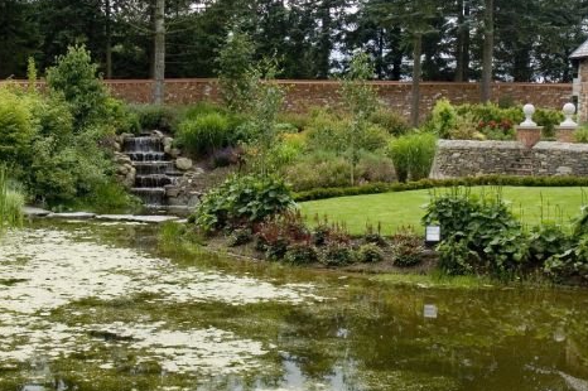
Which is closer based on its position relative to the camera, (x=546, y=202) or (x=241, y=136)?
(x=546, y=202)

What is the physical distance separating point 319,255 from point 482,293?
2578mm

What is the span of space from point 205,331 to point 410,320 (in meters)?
2.01

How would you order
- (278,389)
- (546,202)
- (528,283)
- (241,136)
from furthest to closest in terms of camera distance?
(241,136) > (546,202) > (528,283) > (278,389)

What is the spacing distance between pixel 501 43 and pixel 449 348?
30.6 meters

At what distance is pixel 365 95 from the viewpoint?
22460 mm

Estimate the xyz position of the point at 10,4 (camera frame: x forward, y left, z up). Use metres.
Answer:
(34.13, 9.83, 6.63)

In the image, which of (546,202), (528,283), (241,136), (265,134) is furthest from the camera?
(241,136)

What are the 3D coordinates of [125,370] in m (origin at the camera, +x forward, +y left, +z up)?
(7.22, 1.25, -1.29)

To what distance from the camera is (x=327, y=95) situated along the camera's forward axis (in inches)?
1188

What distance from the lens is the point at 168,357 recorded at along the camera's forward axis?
760 centimetres

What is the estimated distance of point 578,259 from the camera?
1109 centimetres

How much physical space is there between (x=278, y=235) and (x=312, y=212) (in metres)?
2.03

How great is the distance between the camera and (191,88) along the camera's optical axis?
30395 millimetres

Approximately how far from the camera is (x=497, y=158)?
17979 millimetres

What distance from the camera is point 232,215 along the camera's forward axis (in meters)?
14.6

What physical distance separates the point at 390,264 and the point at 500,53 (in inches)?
1081

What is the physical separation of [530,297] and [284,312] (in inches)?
111

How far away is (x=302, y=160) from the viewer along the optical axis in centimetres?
1975

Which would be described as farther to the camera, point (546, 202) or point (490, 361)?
point (546, 202)

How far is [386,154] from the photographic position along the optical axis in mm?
20529

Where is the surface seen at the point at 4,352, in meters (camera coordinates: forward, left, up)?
(7.67, 2.27, -1.23)
